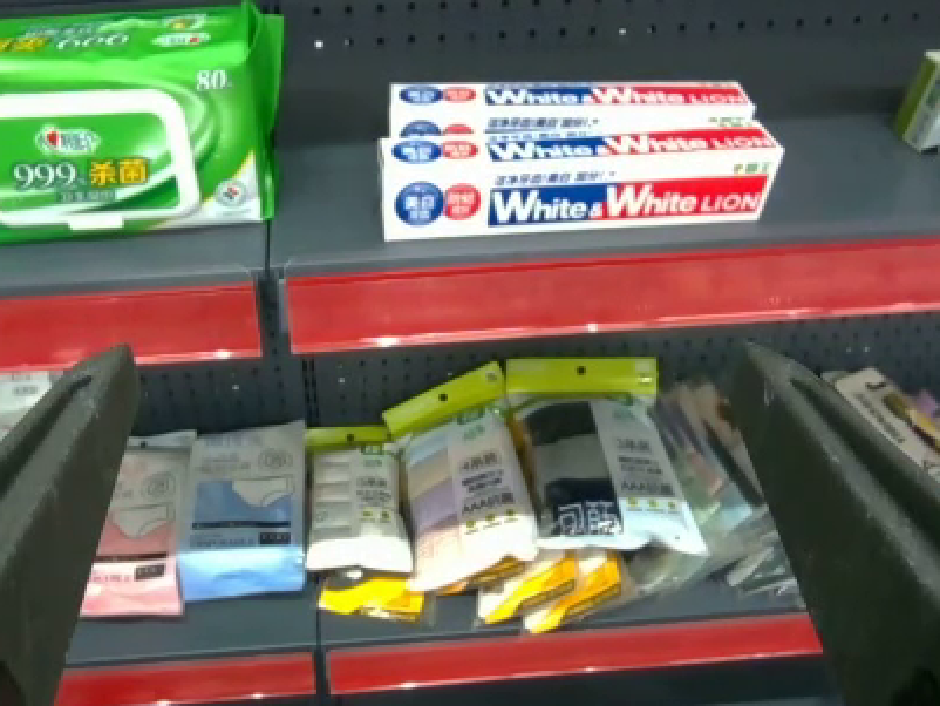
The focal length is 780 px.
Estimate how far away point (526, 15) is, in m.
0.579
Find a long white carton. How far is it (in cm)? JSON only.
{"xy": [470, 186], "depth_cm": 38.5}
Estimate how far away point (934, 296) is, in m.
0.417
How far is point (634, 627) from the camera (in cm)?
66.0
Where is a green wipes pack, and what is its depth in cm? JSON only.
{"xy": [83, 120], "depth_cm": 36.5}
